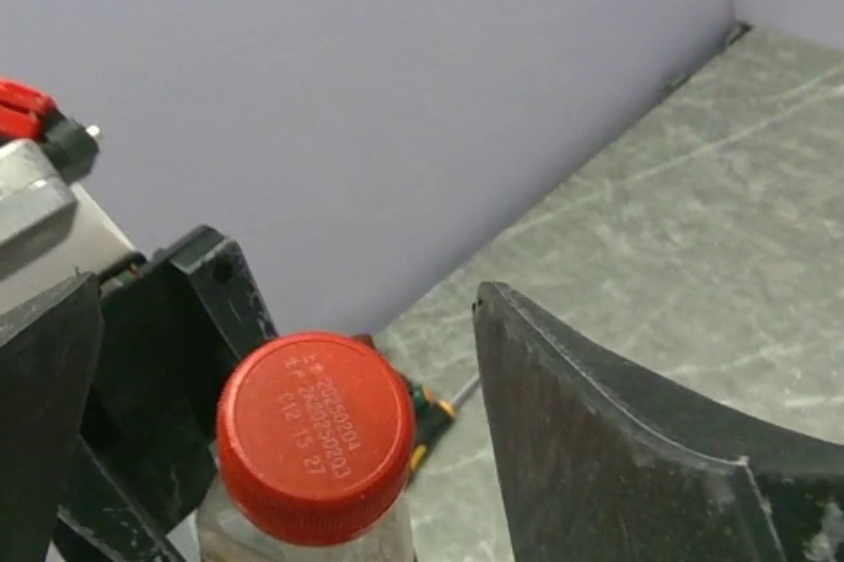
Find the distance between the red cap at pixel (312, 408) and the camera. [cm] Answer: 14.6 cm
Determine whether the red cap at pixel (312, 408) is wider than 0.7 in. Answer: Yes
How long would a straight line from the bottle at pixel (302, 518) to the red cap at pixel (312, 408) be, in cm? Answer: 2.0 cm
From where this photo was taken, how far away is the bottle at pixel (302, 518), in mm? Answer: 137 mm
